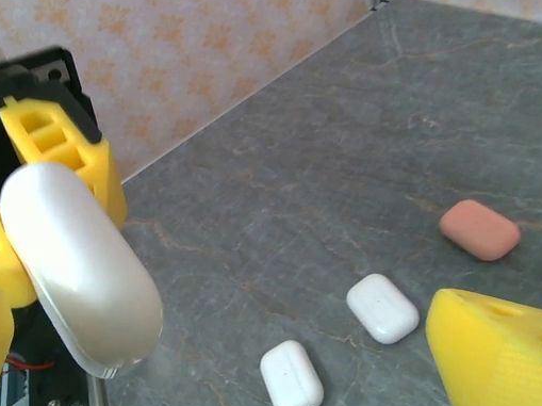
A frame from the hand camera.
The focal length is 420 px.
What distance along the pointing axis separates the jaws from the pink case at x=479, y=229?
23.3 cm
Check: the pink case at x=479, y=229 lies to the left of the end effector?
No
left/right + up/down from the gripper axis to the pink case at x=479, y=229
Right by 23.3 cm; down by 15.1 cm
